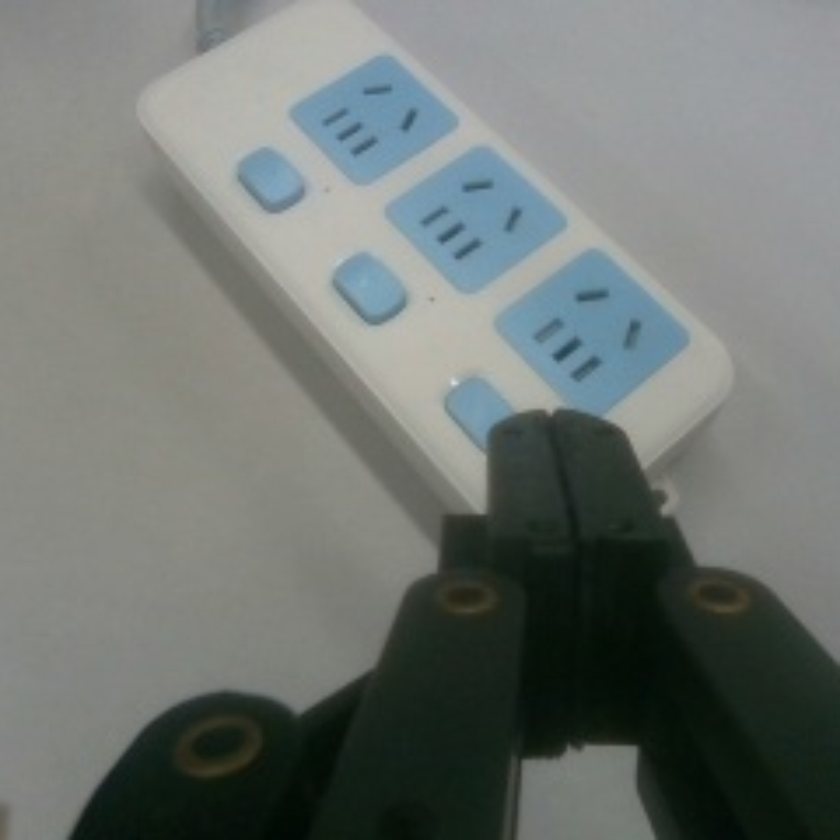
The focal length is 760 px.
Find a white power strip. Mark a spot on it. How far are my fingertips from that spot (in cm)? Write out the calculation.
Where the fingertips would meet: pixel (542, 464), depth ≈ 11.2 cm
White power strip: pixel (474, 306), depth ≈ 17.9 cm
Ahead = object depth - fingertip depth = 17.9 - 11.2 = 6.7 cm
Right of the fingertips ≈ -1.1 cm
Down from the fingertips ≈ -3.3 cm
Straight-line distance = √(ahead² + right² + down²) = √(6.7² + (-1.1)² + (-3.3)²) = 7.5 cm
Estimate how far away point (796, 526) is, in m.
0.19
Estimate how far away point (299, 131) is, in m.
0.20
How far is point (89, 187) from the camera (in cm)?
22.6
